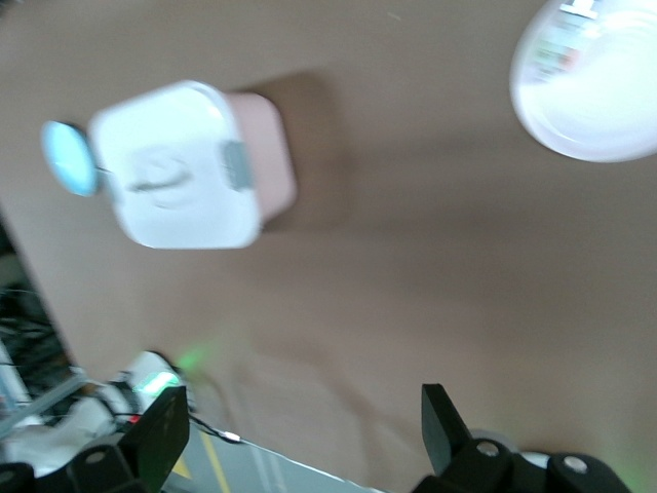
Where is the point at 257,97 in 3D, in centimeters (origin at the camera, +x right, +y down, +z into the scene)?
(-11.5, -23.5, 61.7)

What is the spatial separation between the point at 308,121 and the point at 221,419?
2.987ft

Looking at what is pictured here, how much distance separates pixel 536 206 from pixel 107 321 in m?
1.309

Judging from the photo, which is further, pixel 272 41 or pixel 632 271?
pixel 272 41

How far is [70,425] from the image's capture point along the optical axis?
959 mm

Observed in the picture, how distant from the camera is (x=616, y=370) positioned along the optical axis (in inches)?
20.62

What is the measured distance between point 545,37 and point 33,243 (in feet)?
5.290

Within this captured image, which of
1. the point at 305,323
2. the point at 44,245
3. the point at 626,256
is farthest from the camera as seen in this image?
the point at 44,245

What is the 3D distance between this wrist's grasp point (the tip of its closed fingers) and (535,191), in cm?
44.5

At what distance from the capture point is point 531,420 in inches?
24.31

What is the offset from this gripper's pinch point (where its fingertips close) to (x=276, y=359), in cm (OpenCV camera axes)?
(-11.2, 19.3, 73.4)

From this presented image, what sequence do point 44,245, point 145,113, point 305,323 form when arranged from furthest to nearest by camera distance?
1. point 44,245
2. point 305,323
3. point 145,113

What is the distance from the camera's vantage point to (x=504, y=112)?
481 mm

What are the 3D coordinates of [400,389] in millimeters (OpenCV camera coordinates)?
(130, 263, 737)

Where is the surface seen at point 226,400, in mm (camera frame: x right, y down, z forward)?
(-287, 416, 1085)

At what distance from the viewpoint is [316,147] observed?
63.6 cm

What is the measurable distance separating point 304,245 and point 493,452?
636 millimetres

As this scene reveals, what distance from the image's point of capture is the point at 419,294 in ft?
2.094

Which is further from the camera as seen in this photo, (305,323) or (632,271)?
(305,323)

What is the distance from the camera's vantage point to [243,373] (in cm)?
99.1

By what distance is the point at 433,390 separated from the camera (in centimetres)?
13.9

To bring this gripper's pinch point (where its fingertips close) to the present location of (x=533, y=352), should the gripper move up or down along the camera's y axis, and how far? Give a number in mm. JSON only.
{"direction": "down", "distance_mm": 93}

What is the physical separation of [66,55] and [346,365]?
0.918m

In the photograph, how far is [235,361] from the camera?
98.8 centimetres

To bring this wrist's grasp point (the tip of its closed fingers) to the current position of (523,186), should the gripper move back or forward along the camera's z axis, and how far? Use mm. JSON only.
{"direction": "forward", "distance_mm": 337}

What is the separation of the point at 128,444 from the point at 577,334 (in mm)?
576

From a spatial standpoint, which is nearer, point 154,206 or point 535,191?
point 535,191
